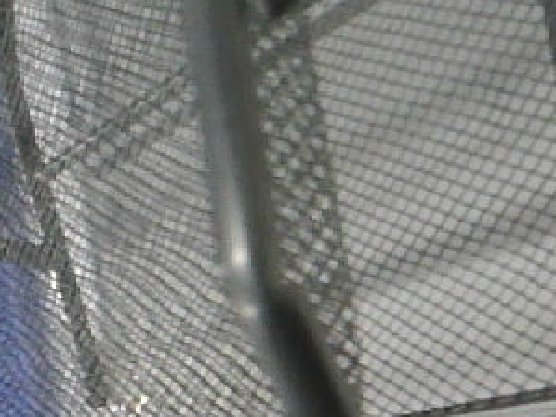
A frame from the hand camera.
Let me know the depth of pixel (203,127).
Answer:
About 7.8 centimeters.
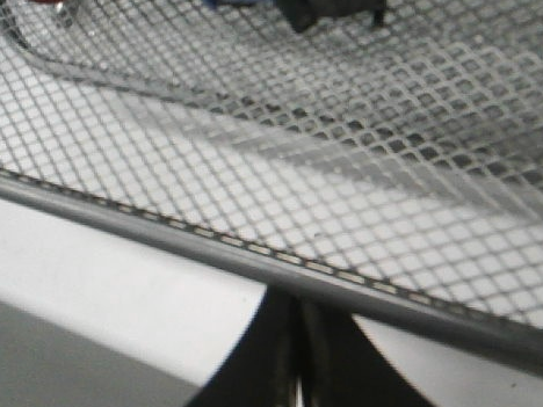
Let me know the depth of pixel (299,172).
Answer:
About 21.8 centimeters.
